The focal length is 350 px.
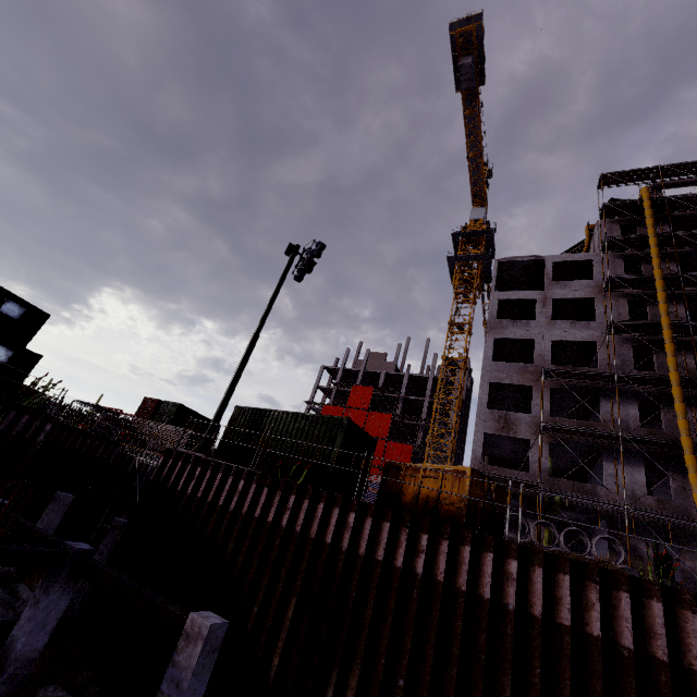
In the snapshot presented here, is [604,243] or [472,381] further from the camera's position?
[472,381]

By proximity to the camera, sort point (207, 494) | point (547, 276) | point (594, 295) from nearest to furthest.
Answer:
point (207, 494)
point (594, 295)
point (547, 276)

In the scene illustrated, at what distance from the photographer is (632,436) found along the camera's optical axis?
66.1ft

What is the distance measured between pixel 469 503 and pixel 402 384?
4682cm

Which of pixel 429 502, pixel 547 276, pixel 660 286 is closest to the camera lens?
pixel 429 502

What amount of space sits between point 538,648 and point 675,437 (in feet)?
68.2

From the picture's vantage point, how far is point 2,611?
12672 millimetres

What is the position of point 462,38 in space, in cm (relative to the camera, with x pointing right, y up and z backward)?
(1207, 3287, -3697)

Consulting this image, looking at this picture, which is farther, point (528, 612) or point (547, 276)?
point (547, 276)

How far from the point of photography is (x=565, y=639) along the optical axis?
6.88 m

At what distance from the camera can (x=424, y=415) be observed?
52062mm

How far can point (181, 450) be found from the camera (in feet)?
43.9

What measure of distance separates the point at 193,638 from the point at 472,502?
23.7 ft

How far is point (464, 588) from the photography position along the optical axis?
786cm

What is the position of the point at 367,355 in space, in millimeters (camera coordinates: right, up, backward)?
(3365, -1250, -61531)

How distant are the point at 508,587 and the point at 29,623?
11504 millimetres

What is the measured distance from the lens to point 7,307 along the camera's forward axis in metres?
18.8

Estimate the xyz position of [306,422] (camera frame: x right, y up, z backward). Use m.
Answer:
(-1.59, -2.78, -13.20)

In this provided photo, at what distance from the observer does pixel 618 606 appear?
272 inches

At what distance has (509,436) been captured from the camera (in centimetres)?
2397

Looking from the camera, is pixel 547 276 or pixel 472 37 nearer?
pixel 547 276

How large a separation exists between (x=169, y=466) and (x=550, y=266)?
1238 inches

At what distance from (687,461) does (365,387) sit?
4094cm
